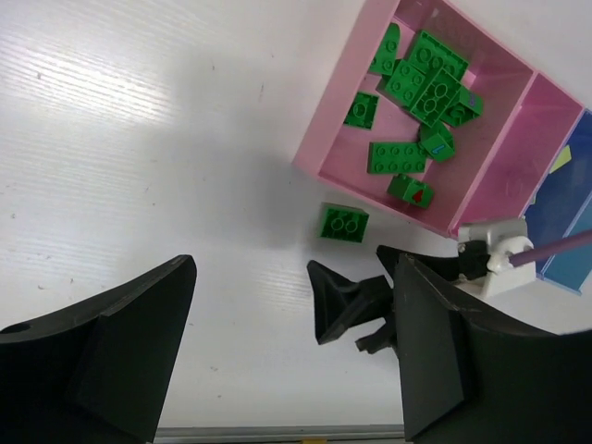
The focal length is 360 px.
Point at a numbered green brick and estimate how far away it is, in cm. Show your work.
Position in the image: (430, 55)
Edge pixels: (427, 72), (446, 46)
Span in the image = √((446 − 427)² + (72 − 46)²) = 32 px
Physical span ≈ 2.9 cm
Distance = focal length × physical span / span in the image = 360 × 2.9 / 32 = 32.6 cm
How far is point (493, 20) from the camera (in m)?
0.365
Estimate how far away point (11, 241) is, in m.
0.306
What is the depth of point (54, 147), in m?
0.293
